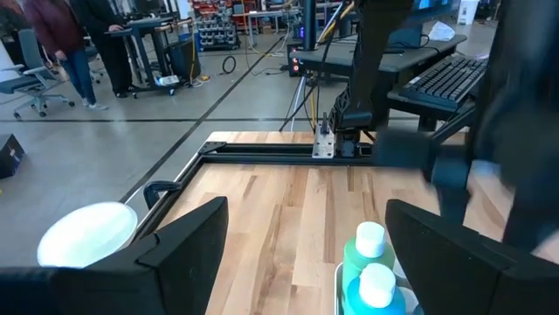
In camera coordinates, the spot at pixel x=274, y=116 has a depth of 311.2 centimeters.
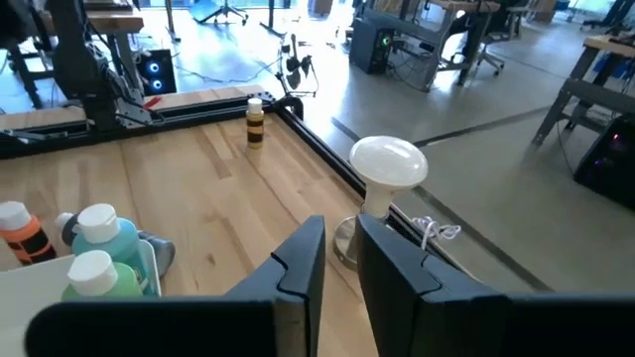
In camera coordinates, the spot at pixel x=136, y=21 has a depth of 139.9 centimeters.
